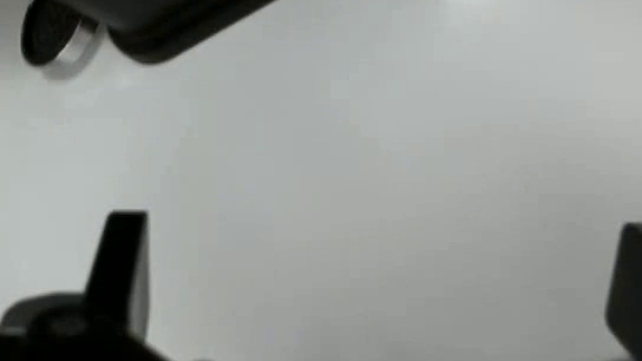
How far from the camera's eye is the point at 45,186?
65.3 cm

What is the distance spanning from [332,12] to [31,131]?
1.043 feet

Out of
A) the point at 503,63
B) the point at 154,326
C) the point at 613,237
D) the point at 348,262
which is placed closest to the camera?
the point at 613,237

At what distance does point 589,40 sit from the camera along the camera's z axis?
38.6cm

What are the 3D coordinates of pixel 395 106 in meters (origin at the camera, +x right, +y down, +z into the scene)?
(0.037, -0.038, 0.446)

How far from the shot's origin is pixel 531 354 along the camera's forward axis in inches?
14.47

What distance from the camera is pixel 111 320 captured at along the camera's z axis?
120mm

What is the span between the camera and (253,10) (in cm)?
53.8

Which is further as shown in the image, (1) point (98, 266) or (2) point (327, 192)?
(2) point (327, 192)

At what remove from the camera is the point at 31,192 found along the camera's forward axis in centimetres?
66.5

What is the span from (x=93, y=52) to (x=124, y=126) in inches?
3.51

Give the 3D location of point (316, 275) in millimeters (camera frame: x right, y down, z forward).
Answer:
(-3, 49, 452)

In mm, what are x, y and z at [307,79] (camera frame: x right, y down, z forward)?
(-8, -58, 494)

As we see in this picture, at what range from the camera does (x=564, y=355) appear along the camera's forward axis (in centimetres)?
35.9

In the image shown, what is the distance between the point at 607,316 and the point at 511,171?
0.749ft

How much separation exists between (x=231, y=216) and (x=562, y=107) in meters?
0.203

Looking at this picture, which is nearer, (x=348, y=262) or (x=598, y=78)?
(x=598, y=78)

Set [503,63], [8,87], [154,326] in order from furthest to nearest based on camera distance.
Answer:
1. [8,87]
2. [154,326]
3. [503,63]

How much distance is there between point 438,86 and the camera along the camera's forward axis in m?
0.433

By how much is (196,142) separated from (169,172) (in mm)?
29

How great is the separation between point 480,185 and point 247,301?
152mm

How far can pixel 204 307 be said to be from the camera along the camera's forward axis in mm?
503

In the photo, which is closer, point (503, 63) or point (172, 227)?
point (503, 63)
